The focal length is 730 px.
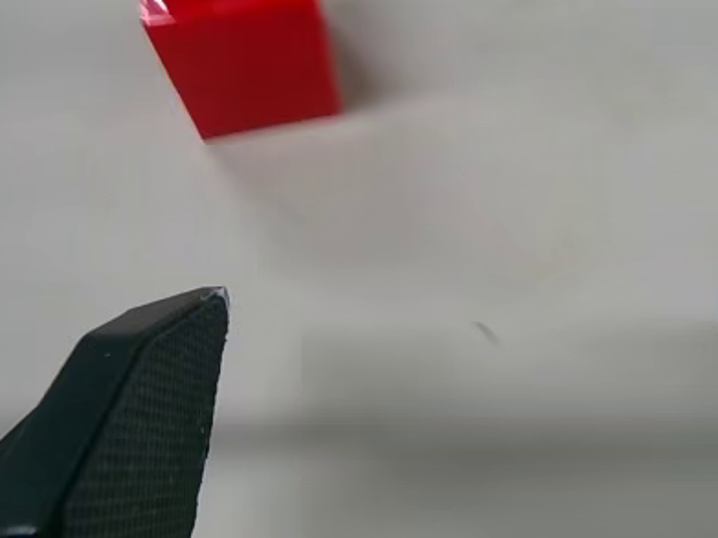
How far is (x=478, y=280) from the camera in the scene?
0.137 meters

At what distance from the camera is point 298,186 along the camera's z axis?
151 millimetres

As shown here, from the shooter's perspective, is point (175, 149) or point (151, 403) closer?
point (151, 403)

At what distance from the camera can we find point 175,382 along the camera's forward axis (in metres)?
0.083

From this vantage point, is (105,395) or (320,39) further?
(320,39)

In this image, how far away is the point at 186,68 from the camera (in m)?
0.138

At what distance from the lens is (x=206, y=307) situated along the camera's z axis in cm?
9.5

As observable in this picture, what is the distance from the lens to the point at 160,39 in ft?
0.431

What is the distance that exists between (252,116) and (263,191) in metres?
0.016

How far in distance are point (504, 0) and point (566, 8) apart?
15mm

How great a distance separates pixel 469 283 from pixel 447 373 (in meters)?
0.019

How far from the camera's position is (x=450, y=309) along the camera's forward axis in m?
0.135

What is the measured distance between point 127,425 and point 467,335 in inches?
2.93

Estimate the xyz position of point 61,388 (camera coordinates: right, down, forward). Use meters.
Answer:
(-0.028, 0.011, 0.070)

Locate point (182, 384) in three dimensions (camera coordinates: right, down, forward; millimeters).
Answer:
(-20, 13, 85)

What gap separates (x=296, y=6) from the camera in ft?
0.426

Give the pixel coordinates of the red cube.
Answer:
(237,6)
